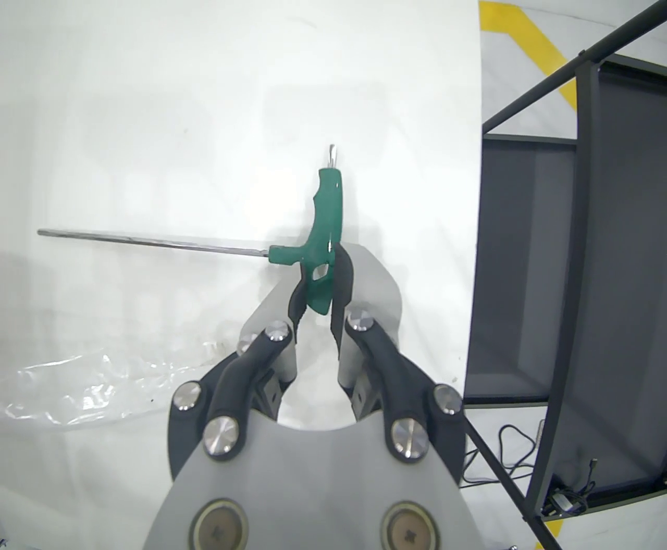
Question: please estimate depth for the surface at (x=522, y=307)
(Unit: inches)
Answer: The surface at (x=522, y=307) has a depth from the camera of 27.2 in.

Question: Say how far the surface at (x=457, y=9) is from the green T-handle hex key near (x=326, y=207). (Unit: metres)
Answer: The real-world distance between the surface at (x=457, y=9) and the green T-handle hex key near (x=326, y=207) is approximately 0.138 m.

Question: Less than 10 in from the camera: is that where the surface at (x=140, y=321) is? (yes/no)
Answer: Yes.

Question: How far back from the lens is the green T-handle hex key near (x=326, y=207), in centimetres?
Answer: The z-distance from the camera to the green T-handle hex key near (x=326, y=207) is 12.7 cm.

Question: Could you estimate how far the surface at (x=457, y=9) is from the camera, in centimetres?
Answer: The surface at (x=457, y=9) has a depth from the camera of 12.5 cm.

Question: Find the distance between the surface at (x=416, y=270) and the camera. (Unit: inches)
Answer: From the lens, the surface at (x=416, y=270) is about 5.8 in away.

